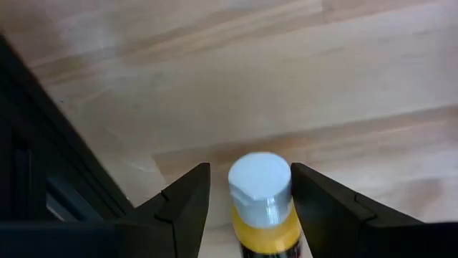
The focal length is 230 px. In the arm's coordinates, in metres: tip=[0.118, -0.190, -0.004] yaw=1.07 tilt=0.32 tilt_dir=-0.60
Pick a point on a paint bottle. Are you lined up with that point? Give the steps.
Paint bottle: pixel (264, 208)
Where the gripper would land: (252, 171)
Error right in the image ≈ 0.004 m
Error up in the image ≈ 0.001 m
Image right, in the arm's axes = (cos(yaw), sin(yaw)) = (cos(1.07), sin(1.07)) = (0.480, 0.877)
Image up, in the arm's axes = (-sin(yaw), cos(yaw)) = (-0.877, 0.480)
Move = error right × image right + error up × image up = 0.004 × (0.480, 0.877) + 0.001 × (-0.877, 0.480) = (0.001, 0.004) m
Target = tip + move = (0.118, -0.190) + (0.001, 0.004) = (0.119, -0.186) m
Distance to move = √(0.001² + 0.004²) = 0.004 m
Lined up (within 0.02 m)? 0.004 < 0.02, so yes
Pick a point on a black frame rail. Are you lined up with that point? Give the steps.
Black frame rail: pixel (43, 165)
Where the gripper would land: (252, 171)
Error right in the image ≈ -0.086 m
Error up in the image ≈ 0.015 m
Image right, in the arm's axes = (cos(yaw), sin(yaw)) = (cos(1.07), sin(1.07)) = (0.480, 0.877)
Image up, in the arm's axes = (-sin(yaw), cos(yaw)) = (-0.877, 0.480)
Move = error right × image right + error up × image up = -0.086 × (0.480, 0.877) + 0.015 × (-0.877, 0.480) = (-0.054, -0.068) m
Target = tip + move = (0.118, -0.190) + (-0.054, -0.068) = (0.064, -0.258) m
Distance to move = √((-0.054)² + (-0.068)²) = 0.087 m
Lined up (within 0.02 m)? 0.087 ≥ 0.02, so no
